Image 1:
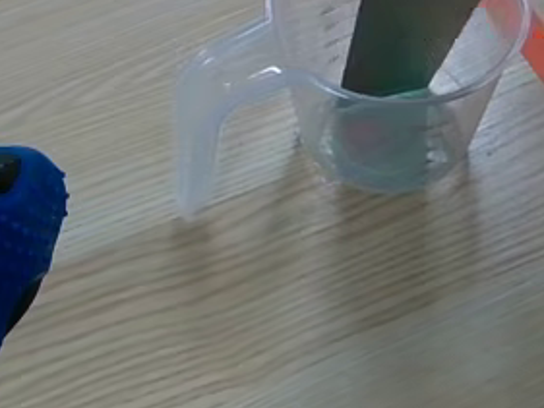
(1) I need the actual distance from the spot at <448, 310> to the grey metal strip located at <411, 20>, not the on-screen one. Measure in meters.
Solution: ~0.118 meters
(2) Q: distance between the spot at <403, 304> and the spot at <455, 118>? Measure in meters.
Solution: ~0.079 meters
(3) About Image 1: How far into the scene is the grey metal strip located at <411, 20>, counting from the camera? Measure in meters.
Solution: ~0.258 meters
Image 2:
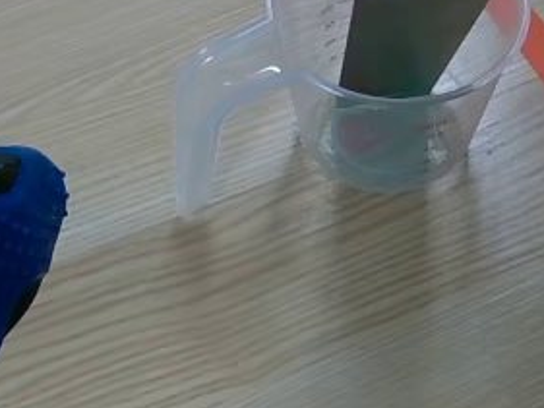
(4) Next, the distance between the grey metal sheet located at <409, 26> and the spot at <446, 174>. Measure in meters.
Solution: ~0.085 meters
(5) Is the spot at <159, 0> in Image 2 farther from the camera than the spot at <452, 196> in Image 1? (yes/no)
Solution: Yes
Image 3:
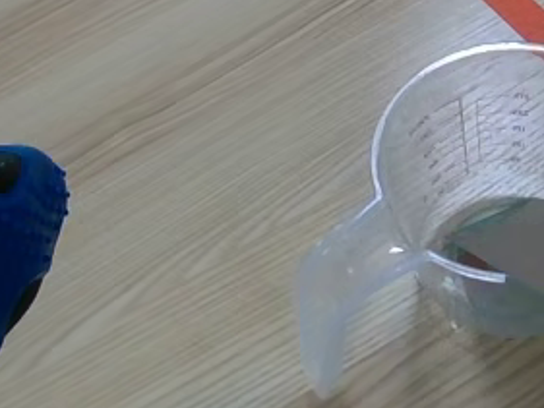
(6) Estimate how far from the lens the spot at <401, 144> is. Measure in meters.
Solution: ~0.283 meters
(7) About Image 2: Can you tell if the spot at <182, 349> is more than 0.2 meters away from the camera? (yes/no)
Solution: Yes
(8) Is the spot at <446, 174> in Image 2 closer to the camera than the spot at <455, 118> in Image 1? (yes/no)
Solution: No
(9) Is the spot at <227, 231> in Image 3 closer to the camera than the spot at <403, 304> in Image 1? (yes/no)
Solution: No
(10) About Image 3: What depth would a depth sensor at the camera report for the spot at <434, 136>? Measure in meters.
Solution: ~0.299 meters
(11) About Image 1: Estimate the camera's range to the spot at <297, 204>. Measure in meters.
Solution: ~0.331 meters
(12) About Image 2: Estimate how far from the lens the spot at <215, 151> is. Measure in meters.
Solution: ~0.341 meters
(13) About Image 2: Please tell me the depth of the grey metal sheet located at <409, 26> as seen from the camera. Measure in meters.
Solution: ~0.267 meters
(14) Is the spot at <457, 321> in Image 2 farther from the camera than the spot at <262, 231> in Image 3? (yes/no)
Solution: No
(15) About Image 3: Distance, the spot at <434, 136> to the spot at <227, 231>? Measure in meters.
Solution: ~0.118 meters
